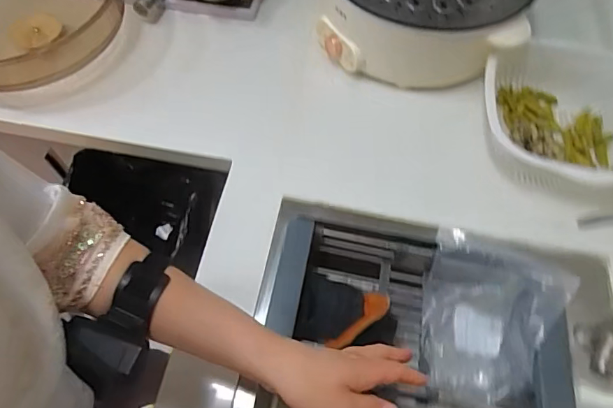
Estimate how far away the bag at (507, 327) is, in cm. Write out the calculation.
Opposite edges: (510, 247), (455, 402)
Physical size ≈ 21.8 cm
Size in pixels = √((510 − 455)² + (402 − 247)²) = 164 px
Focal length ≈ 450 px
Depth = focal length × physical size ÷ size in pixels = 450 × 21.8 ÷ 164 = 59.8 cm
